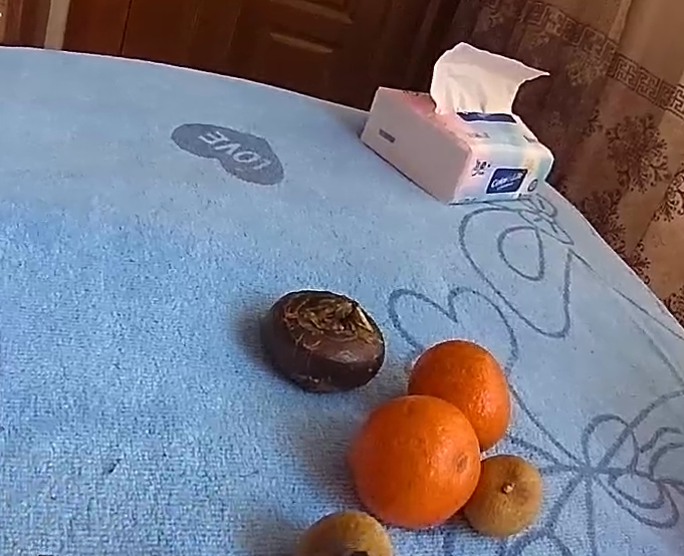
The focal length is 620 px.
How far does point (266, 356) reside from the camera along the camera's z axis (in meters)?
0.214

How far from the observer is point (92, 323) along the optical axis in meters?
0.193

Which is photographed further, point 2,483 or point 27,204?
point 27,204

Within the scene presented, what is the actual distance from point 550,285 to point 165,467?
0.907ft

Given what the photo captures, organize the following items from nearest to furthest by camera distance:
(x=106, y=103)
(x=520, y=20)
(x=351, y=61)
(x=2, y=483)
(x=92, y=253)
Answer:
(x=2, y=483)
(x=92, y=253)
(x=106, y=103)
(x=520, y=20)
(x=351, y=61)

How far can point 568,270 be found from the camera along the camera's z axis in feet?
1.313

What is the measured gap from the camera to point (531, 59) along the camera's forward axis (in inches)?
39.94

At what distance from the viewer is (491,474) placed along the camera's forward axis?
183 millimetres

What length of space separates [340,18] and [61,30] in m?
0.606

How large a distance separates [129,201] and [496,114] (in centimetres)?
29.9

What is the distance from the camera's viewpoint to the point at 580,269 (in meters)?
0.413

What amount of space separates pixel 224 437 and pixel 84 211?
128mm

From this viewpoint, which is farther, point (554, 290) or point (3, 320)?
point (554, 290)

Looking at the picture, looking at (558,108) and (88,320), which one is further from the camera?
(558,108)

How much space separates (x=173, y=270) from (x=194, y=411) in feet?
0.237

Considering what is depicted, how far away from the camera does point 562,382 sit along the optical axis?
0.284 metres

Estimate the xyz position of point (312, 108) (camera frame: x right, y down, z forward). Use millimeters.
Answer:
(-18, -132, 470)

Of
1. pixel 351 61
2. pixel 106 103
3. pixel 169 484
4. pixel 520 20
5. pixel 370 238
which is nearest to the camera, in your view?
pixel 169 484

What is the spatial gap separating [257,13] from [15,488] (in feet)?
4.286

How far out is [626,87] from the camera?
1.000m

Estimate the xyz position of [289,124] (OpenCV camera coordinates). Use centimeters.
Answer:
(-3.3, -10.7, 42.3)

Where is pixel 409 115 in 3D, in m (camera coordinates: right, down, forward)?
(0.050, -0.114, 0.422)

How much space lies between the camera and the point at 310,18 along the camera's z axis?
1302 mm
